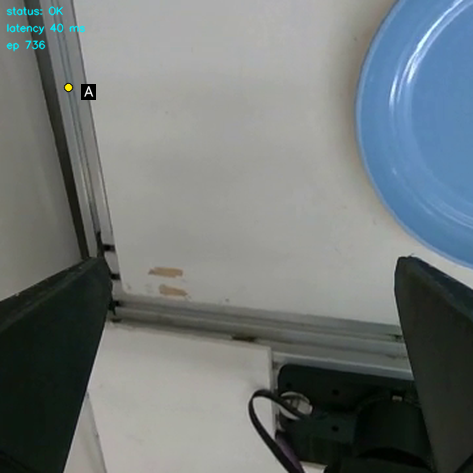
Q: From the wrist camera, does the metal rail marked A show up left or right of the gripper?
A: I'm going with left.
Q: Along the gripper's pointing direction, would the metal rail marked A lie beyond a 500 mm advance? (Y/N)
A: N
